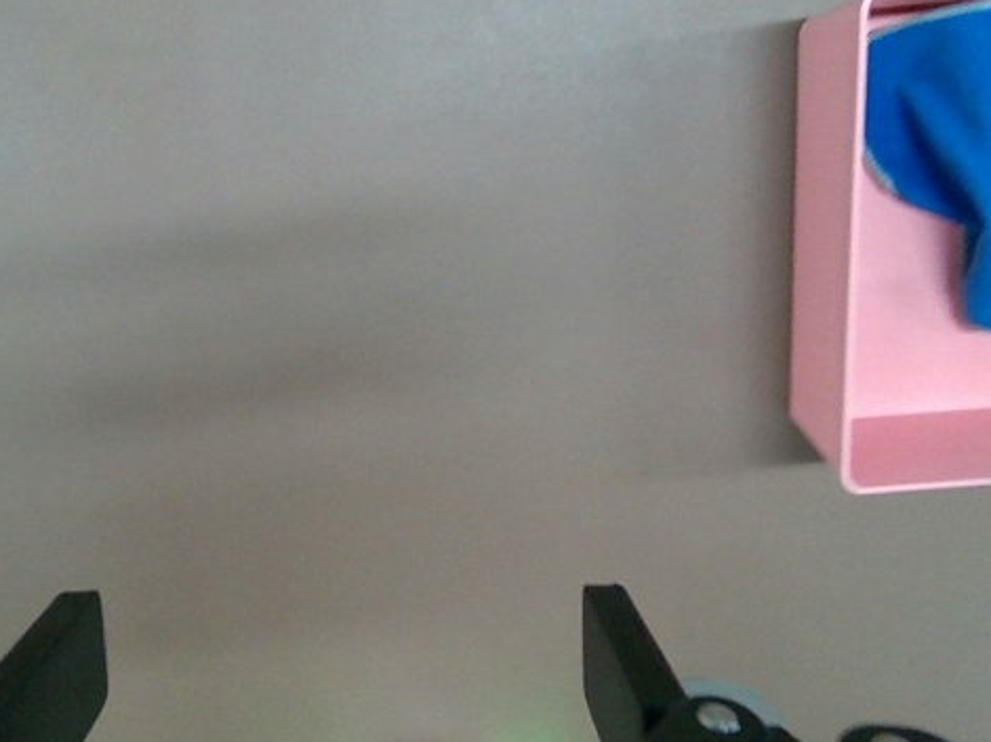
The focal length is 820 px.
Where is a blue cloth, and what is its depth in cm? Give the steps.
Location: (968, 80)
Opposite edges: (966, 5), (966, 312)
Apparent size = 312 - 5 = 307 px
True size ≈ 21.6 cm
Distance = focal length * true size / apparent size = 820 * 21.6 / 307 = 57.7 cm
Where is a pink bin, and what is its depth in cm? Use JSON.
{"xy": [916, 400], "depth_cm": 62.7}
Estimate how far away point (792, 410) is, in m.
0.623
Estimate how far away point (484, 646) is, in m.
0.689
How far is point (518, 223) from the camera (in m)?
0.602
